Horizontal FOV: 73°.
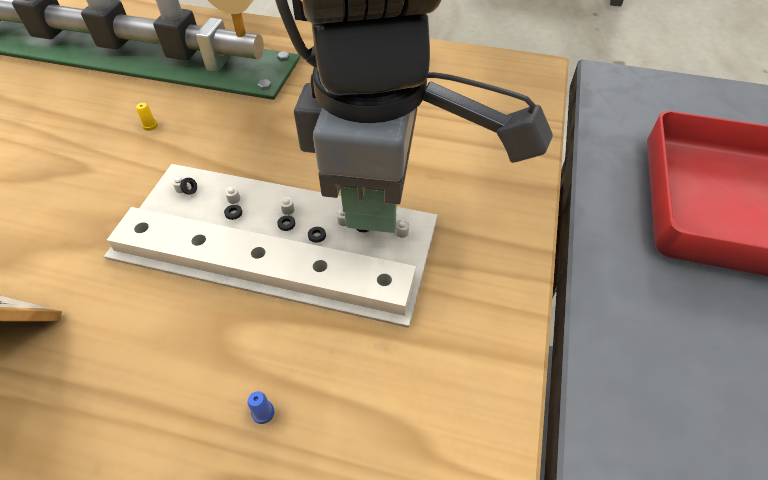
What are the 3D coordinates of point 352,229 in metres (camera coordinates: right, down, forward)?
(-0.026, -0.009, 0.433)

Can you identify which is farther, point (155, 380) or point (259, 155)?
point (259, 155)

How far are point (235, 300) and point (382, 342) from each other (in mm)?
117

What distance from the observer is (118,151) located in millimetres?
498

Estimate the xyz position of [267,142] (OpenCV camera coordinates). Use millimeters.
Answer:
(-113, -94, 505)

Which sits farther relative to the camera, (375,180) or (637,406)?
(637,406)

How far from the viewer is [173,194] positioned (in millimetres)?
457

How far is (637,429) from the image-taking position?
1.099 feet

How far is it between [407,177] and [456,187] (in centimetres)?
4.5

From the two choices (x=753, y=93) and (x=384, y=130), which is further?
(x=753, y=93)

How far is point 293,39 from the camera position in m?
0.284

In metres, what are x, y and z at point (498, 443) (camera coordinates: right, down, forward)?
(0.072, 0.128, 0.330)

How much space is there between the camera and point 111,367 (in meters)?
0.362

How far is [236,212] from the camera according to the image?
0.439 m

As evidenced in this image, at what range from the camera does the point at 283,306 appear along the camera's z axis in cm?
39.2

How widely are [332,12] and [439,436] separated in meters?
0.256

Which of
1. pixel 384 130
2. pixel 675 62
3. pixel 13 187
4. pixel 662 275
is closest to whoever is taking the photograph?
pixel 384 130

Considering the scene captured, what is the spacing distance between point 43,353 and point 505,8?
2371mm

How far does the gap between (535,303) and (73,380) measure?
331 millimetres

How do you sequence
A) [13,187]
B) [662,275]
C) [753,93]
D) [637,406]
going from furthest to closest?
[753,93], [13,187], [662,275], [637,406]

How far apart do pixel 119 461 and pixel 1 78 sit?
47.3 cm

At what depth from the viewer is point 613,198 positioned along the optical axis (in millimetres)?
459

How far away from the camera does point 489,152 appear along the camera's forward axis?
49.6 cm
